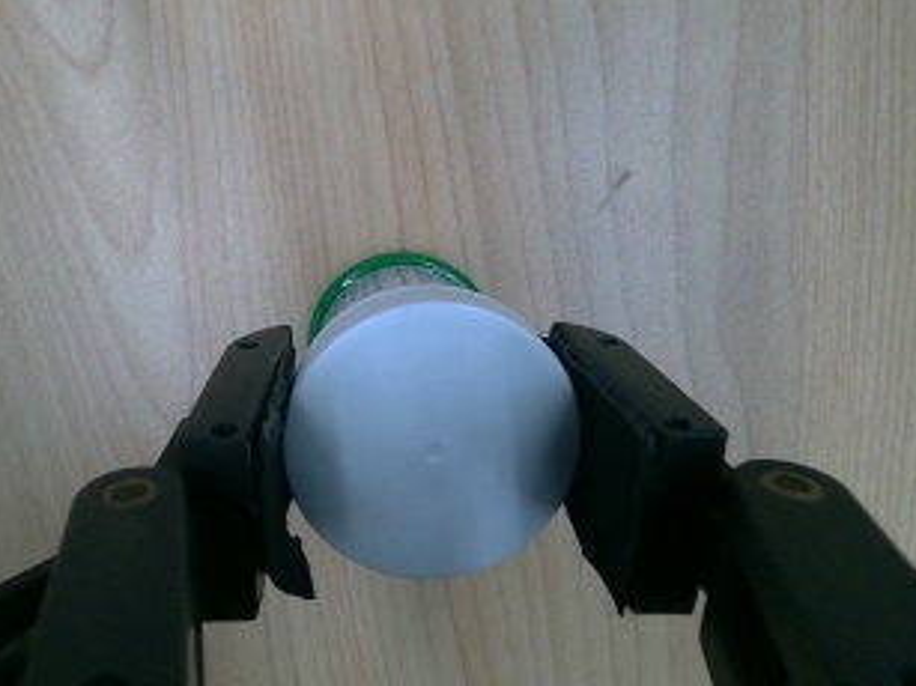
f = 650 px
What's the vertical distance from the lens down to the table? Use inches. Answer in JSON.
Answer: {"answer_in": 5.3}
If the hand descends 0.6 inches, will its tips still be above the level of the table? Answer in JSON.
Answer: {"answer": true}
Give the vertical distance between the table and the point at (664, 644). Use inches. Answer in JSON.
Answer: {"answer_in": 0.0}
